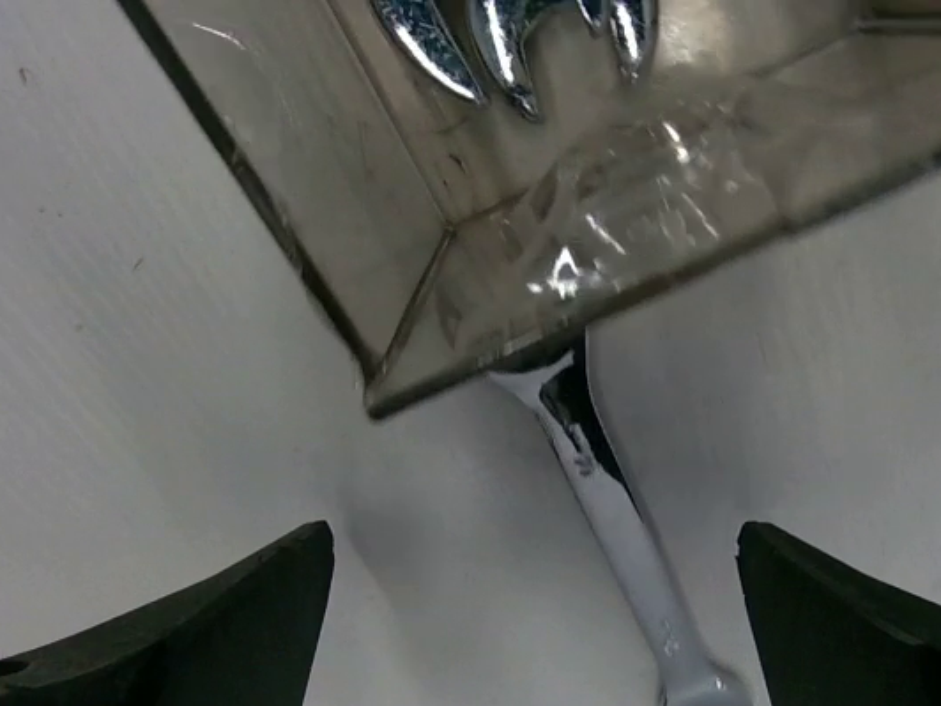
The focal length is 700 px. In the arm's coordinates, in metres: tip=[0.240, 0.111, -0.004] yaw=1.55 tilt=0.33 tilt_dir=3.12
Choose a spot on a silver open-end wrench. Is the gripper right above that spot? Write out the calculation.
Silver open-end wrench: pixel (554, 388)
Spot straight below the gripper: (531, 520)
Gap right in the picture ~ 0.004 m
Gap up in the picture ~ 0.034 m
Picture right, in the arm's axes = (cos(yaw), sin(yaw)) = (cos(1.55), sin(1.55)) = (0.021, 1.000)
Picture up, in the arm's axes = (-sin(yaw), cos(yaw)) = (-1.000, 0.021)
Move = gap right * picture right + gap up * picture up = 0.004 * (0.021, 1.000) + 0.034 * (-1.000, 0.021) = (-0.034, 0.005) m
New position = tip + move = (0.240, 0.111) + (-0.034, 0.005) = (0.206, 0.116) m
Distance to move = sqrt((-0.034)**2 + 0.005**2) = 0.034 m
Lined up (within 0.02 m)? 0.034 >= 0.02, so no
